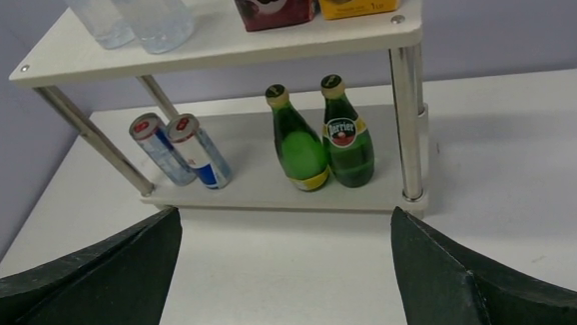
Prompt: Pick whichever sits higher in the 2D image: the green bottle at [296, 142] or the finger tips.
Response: the green bottle at [296, 142]

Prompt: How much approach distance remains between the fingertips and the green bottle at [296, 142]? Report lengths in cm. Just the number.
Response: 29

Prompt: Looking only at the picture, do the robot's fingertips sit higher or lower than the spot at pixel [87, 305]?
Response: higher

